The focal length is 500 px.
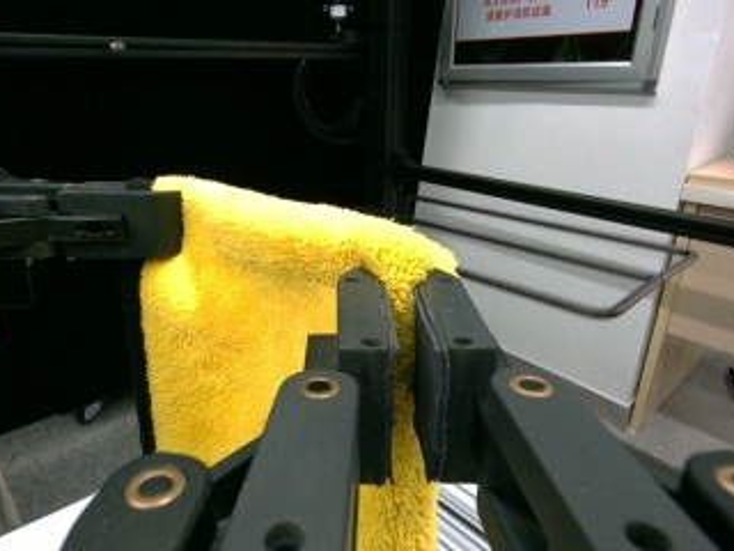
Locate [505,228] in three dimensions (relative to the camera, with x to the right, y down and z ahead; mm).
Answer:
(433, -147, 1578)

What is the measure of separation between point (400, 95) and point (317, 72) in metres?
0.24

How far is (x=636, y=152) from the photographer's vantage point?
4.058 feet

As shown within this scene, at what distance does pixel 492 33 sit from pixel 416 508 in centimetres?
154.8

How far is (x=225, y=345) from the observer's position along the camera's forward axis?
0.18 metres

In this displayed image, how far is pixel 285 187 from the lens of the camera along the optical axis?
1.50 m

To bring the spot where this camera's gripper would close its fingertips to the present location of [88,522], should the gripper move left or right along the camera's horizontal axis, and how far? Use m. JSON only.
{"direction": "left", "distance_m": 0.032}

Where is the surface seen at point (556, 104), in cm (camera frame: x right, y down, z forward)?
(50.5, -45.8, 134.7)

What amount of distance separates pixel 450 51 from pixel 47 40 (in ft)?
3.53

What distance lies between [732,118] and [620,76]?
35.7 cm

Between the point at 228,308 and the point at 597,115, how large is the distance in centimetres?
134.1

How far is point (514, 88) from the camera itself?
55.90 inches

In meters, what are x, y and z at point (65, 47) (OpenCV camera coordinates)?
(-0.576, -0.436, 0.925)

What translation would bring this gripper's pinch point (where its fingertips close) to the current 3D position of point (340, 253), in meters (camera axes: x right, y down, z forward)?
(-0.011, -0.012, 0.008)

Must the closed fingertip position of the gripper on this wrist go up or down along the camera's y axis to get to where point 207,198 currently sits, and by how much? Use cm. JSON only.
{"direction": "up", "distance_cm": 3.3}

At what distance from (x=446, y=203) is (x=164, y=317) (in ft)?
5.00

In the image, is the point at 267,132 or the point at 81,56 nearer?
the point at 81,56

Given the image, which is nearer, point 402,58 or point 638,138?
point 638,138

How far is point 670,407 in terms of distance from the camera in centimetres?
155.5

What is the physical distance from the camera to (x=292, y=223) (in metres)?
0.14

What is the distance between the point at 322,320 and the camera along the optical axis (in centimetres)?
13.9

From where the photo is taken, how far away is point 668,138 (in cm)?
118.1

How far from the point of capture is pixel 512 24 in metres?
1.36

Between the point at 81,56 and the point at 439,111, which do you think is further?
the point at 439,111

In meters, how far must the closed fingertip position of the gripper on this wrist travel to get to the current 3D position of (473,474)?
0.04

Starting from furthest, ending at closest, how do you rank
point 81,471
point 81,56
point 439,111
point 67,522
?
1. point 439,111
2. point 81,471
3. point 81,56
4. point 67,522

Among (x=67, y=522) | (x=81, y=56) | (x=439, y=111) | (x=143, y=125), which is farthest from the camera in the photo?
(x=439, y=111)
